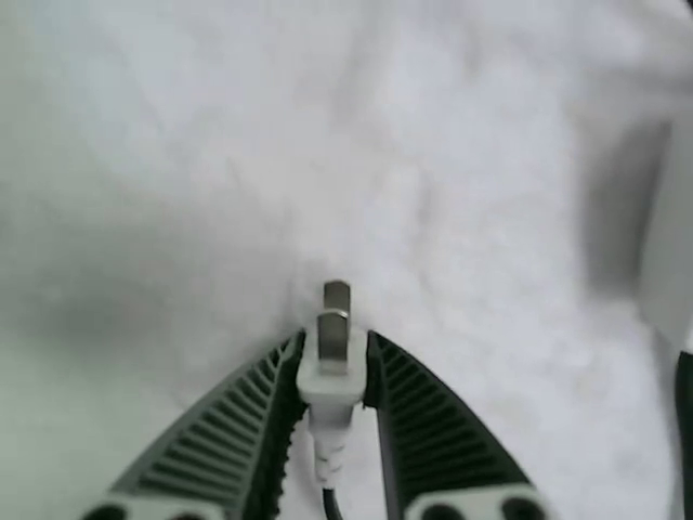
(1) Depth to pixel (x=343, y=412), please. Report lengths in inches. Tell me briefly.
Solution: It's 4.5 inches away.
(2) does the plug @ (x=332, y=374) sit further than 6.3 inches away from the lens
Solution: no
(3) Could you figure out which of pixel (x=533, y=502) and pixel (x=440, y=326) is farther away? Tell me briefly.
Solution: I think pixel (x=440, y=326).
(4) what is distance of pixel (x=330, y=380) to the camera
Report lengths in inches. Tell me briefly.
Solution: Estimated at 4.3 inches.
(5) How far away from the viewer does pixel (x=524, y=419) sit? Report lengths in inches. Tell me briefly.
Solution: It's 5.6 inches away.
(6) Tell me the distance from the viewpoint to pixel (x=649, y=165). Report lengths in inches. Tell me briefly.
Solution: Estimated at 4.2 inches.
(7) Say the depth of pixel (x=99, y=265). Report lengths in inches. Tell me briefly.
Solution: That's 4.7 inches.
